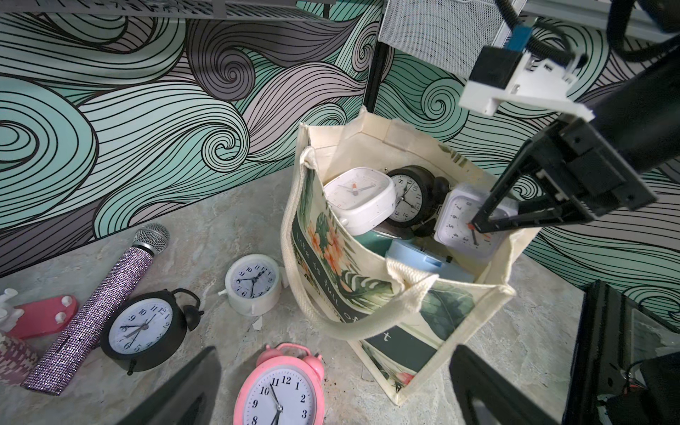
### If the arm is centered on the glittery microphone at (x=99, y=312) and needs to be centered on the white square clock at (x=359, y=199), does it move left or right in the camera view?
Right

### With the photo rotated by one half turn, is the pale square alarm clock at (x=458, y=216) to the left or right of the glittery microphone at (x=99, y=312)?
Left

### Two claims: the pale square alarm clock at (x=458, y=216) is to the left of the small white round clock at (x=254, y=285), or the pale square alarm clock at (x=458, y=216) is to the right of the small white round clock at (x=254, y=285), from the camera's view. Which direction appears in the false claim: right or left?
Left

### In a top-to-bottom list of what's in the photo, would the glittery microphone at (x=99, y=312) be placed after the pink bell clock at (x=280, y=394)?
No

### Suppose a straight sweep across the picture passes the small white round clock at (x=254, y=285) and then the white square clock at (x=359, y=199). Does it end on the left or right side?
Right

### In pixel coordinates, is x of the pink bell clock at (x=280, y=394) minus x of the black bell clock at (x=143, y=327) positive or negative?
Positive

